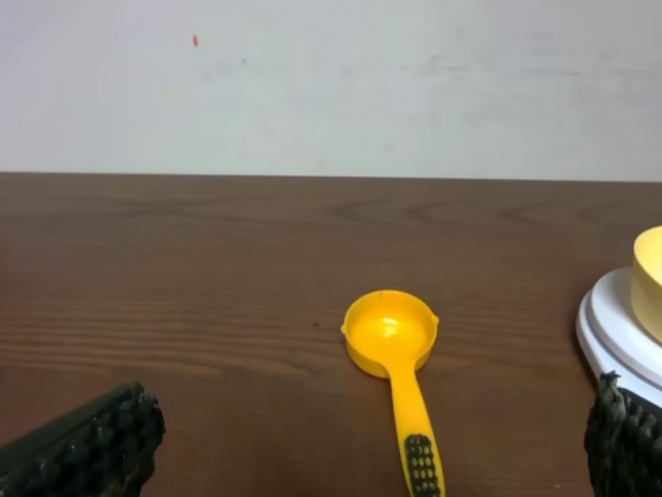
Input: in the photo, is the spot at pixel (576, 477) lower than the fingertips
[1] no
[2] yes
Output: 2
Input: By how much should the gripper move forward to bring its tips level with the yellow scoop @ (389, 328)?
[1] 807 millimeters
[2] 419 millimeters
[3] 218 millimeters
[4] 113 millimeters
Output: 3
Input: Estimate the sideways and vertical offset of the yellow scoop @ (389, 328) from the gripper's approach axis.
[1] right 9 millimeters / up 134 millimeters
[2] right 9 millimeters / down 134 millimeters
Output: 2
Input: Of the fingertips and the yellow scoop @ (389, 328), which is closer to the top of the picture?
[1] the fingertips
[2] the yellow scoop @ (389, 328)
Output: 2
